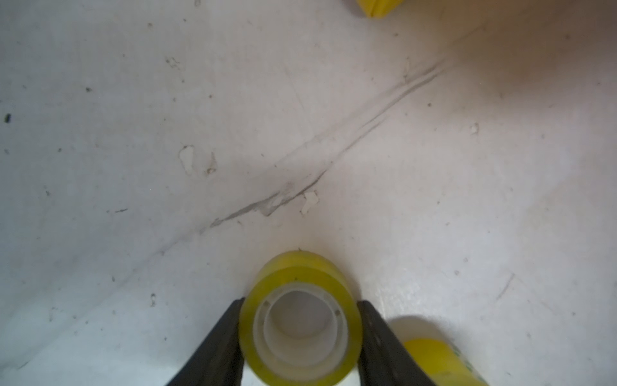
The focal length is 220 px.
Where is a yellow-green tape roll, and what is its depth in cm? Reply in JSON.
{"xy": [300, 322], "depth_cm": 9.7}
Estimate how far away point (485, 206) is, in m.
0.093
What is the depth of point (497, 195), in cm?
9.3
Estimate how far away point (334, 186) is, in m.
0.094
